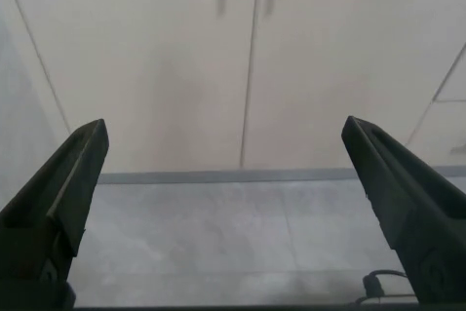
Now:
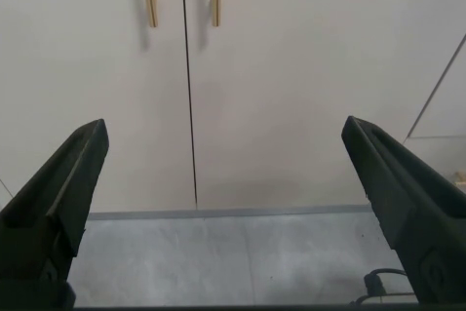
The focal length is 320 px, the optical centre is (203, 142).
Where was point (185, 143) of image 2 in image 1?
[242, 103]
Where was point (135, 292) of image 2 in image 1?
[187, 244]
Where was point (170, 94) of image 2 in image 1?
[237, 55]
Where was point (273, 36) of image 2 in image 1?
[330, 4]
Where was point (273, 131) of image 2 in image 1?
[319, 92]
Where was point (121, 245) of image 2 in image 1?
[170, 204]
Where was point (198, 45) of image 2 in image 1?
[267, 11]
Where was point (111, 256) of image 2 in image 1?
[162, 214]
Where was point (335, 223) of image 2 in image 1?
hidden
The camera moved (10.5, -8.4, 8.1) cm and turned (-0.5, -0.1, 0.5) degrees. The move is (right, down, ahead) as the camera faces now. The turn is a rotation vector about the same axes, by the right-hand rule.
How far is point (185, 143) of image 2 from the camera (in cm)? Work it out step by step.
Same point in image 1: (242, 103)
Lens distortion: small
With the camera's turn undone = (242, 103) rotated by (0.5, 0.1, -0.5) degrees = (242, 100)
Parallax in x = 242 - 185 = 57 px
Pixels from centre = 242 - 203 = 39 px
Depth = (focal length × move right - pixels from centre × move ahead) / parallax = (320 × 10.5 - 39 × 8.1) / 57 = (3360 - 315.9) / 57 = 3044.1 / 57 = 53.4 cm
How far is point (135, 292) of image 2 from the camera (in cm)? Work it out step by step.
Same point in image 1: (187, 244)
Lens distortion: small
With the camera's turn undone = (187, 244) rotated by (0.5, 0.1, -0.5) degrees = (188, 241)
Parallax in x = 188 - 135 = 53 px
Pixels from centre = 188 - 203 = -15 px
Depth = (focal length × move right - pixels from centre × move ahead) / parallax = (320 × 10.5 - (-15) × 8.1) / 53 = (3360 - (-121.5)) / 53 = 3481.5 / 53 = 65.7 cm
